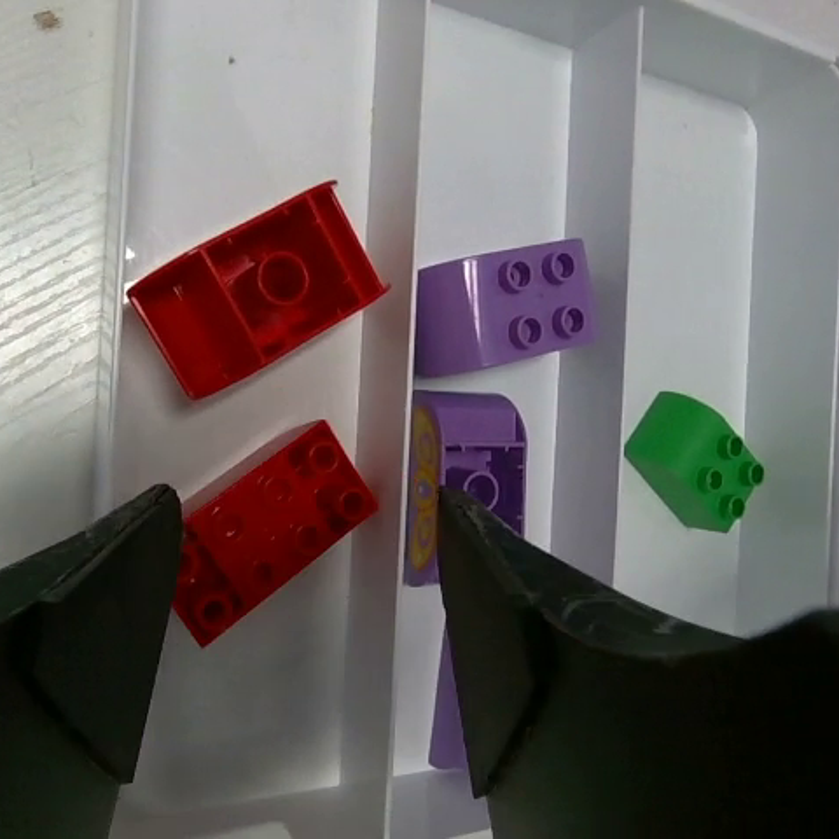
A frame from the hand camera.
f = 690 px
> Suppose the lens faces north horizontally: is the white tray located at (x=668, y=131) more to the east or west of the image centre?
east
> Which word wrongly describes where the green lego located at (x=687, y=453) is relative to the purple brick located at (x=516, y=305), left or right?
left
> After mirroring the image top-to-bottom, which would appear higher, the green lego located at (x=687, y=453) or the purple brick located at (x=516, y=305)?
the green lego
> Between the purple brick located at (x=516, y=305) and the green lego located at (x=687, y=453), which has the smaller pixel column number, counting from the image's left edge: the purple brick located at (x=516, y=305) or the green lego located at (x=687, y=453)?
the purple brick
